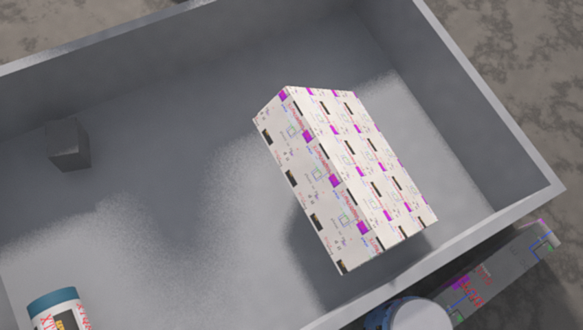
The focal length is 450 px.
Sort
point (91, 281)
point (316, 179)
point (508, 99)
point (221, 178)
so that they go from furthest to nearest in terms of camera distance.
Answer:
point (508, 99) > point (221, 178) > point (91, 281) > point (316, 179)

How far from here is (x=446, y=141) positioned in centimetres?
63.9

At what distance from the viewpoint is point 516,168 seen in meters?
0.54

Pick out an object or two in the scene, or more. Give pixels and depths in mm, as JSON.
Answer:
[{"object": "box", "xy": [342, 173], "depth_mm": 456}]

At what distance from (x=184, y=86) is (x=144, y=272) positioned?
0.25 meters

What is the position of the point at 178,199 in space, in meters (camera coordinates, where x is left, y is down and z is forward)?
(0.141, 0.043, 0.568)

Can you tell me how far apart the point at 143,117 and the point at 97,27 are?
0.533 feet

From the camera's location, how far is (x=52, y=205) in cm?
54.8

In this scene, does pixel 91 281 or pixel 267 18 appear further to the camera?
pixel 267 18

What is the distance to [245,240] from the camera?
559 millimetres

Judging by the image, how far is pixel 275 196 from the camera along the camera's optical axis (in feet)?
1.92

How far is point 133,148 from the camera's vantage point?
0.59 meters

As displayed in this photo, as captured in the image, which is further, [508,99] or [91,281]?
[508,99]

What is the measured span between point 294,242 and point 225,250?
0.09 metres

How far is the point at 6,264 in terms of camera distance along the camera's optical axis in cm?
51.9

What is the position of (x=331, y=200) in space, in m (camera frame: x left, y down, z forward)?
(-0.040, 0.036, 0.461)

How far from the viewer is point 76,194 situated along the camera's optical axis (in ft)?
1.83

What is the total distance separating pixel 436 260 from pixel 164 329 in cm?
30.8
